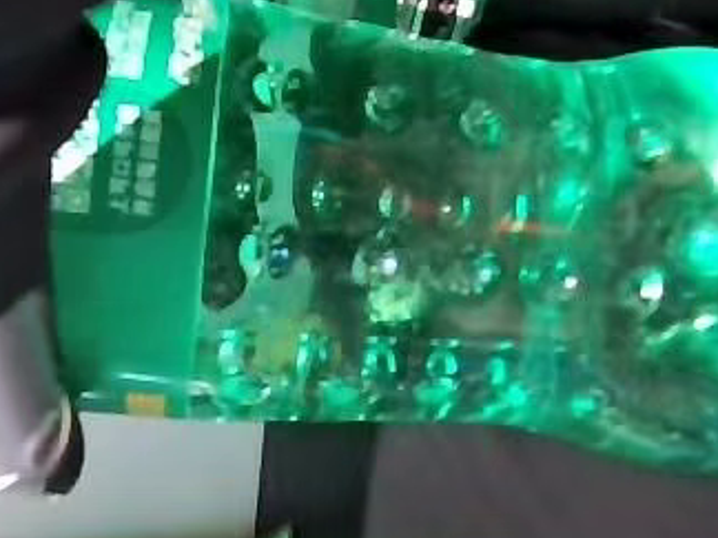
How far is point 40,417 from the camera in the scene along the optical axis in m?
0.086

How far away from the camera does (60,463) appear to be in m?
0.094

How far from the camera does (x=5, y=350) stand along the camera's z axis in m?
0.073

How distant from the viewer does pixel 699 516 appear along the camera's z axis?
173 millimetres

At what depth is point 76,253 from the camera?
0.326 feet

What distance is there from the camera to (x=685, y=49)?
5.40 inches

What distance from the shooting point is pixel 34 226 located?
2.65 inches

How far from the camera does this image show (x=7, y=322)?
7.1 cm
